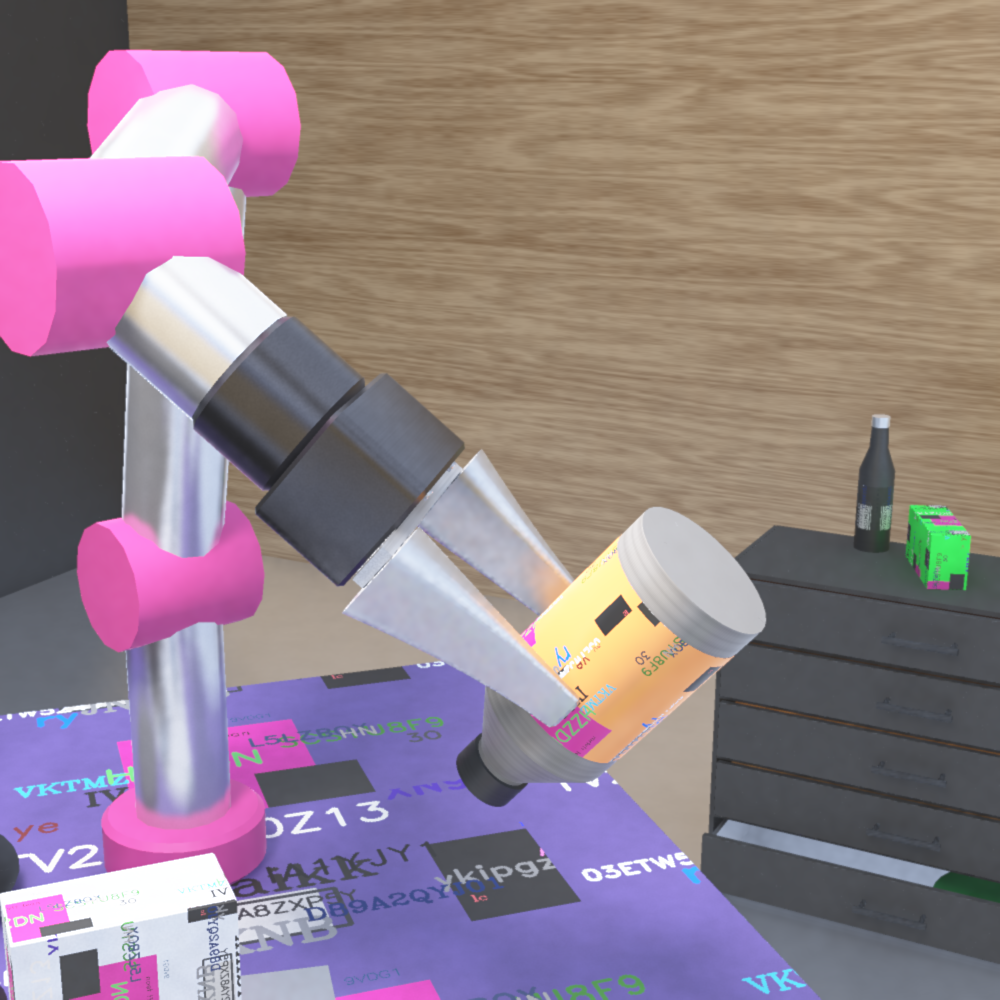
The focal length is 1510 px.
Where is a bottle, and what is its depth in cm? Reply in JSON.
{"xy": [619, 655], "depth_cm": 58.2}
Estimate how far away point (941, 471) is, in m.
3.395
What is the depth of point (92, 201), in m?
0.572
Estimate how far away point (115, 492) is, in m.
4.340
